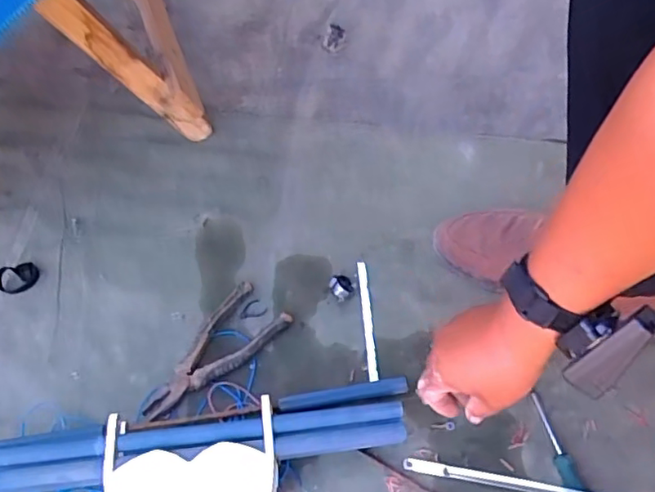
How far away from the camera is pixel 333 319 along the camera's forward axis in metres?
0.600

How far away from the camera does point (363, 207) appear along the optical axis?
667 millimetres

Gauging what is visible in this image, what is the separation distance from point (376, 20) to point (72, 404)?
639mm

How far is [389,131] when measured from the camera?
734 mm

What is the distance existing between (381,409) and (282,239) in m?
0.228

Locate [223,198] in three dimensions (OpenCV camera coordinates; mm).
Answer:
(-121, -55, 660)

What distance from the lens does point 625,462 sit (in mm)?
549

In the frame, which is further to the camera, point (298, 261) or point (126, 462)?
point (298, 261)

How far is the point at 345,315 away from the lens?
603 mm

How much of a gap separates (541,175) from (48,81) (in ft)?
2.086

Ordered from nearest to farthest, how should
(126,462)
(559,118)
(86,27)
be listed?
(126,462) → (86,27) → (559,118)

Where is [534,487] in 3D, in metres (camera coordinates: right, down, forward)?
(0.191, 0.222, 0.524)

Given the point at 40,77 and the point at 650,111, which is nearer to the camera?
the point at 650,111

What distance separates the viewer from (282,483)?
521 millimetres

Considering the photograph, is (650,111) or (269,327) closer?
(650,111)

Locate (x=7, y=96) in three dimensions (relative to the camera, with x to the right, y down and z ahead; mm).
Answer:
(-408, -191, 726)

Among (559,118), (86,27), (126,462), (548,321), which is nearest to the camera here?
(548,321)

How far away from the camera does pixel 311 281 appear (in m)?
0.620

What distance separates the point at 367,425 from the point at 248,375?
0.134m

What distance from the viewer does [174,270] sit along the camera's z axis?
0.625m

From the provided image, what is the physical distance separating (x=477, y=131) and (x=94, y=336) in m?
0.513

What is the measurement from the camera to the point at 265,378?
56.8cm

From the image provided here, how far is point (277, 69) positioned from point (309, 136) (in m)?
0.132
